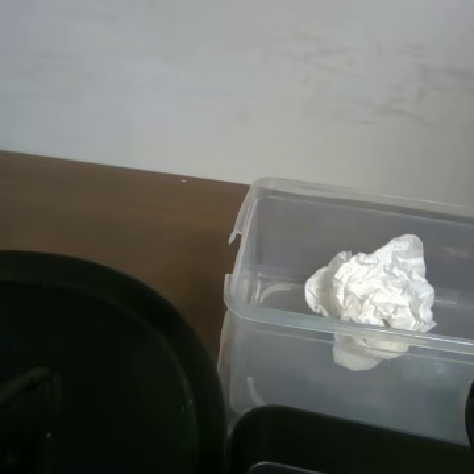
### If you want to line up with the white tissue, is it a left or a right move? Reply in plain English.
I'd say right.

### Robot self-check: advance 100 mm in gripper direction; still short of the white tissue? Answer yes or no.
Yes.

